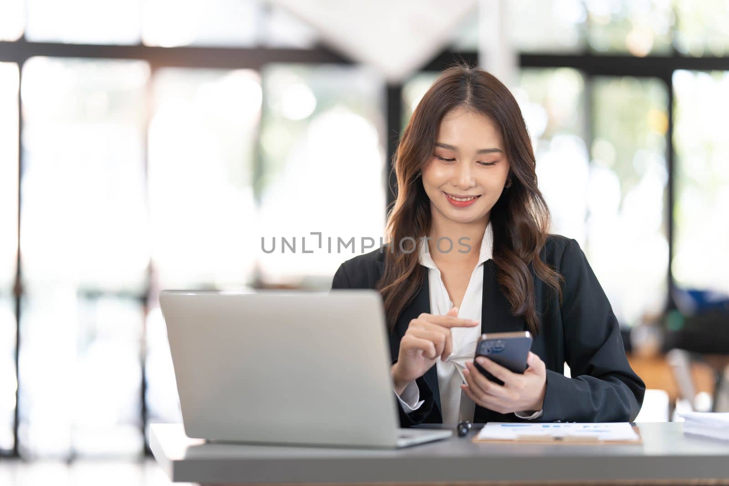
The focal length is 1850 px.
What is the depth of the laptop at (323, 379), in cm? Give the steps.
Edges: (184, 430), (450, 432)
Actual size ≈ 35.3 cm
Apparent size = √((450 − 184)² + (432 − 430)²) = 266 px
Depth = focal length × actual size / apparent size = 1850 × 35.3 / 266 = 245.5 cm
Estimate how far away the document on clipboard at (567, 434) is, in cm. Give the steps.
Edges: (476, 433), (639, 432)
Actual size ≈ 22.1 cm
Apparent size = √((639 − 476)² + (433 − 432)²) = 163 px
Depth = focal length × actual size / apparent size = 1850 × 22.1 / 163 = 250.8 cm
